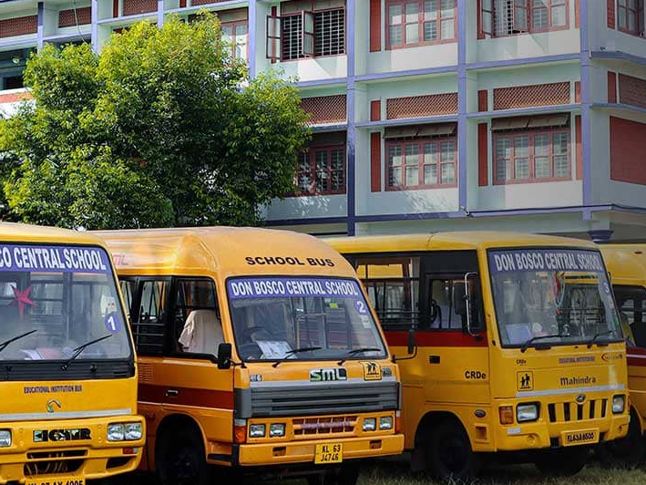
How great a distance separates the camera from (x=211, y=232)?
1484cm

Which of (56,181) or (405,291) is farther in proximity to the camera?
(56,181)

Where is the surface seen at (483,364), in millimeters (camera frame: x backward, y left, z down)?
(-15483, -1630, 1235)

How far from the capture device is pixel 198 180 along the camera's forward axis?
34301 mm

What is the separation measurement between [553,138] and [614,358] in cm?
1826

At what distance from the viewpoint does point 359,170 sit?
120 ft

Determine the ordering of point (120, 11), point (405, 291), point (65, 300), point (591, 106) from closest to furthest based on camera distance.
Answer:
point (65, 300)
point (405, 291)
point (591, 106)
point (120, 11)

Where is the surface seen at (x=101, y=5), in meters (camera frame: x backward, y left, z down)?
(-40.42, 5.84, -6.27)

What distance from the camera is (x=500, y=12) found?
34.9m

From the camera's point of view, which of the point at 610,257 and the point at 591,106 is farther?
the point at 591,106

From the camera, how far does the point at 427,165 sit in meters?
35.9

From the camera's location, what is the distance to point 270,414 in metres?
13.8

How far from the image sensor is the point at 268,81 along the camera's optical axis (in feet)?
117

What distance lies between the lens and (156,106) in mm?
33364

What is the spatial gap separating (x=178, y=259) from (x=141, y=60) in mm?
19524

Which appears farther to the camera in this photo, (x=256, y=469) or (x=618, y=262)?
(x=618, y=262)

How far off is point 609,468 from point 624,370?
1.71 meters

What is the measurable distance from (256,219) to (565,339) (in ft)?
64.4

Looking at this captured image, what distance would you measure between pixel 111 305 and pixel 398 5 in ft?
79.0

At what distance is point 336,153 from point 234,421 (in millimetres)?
23874

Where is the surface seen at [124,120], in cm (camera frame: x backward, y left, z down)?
(-3362, 435, -267)

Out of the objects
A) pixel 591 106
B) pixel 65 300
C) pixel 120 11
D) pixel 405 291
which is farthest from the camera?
pixel 120 11

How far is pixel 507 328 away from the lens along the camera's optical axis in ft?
51.1
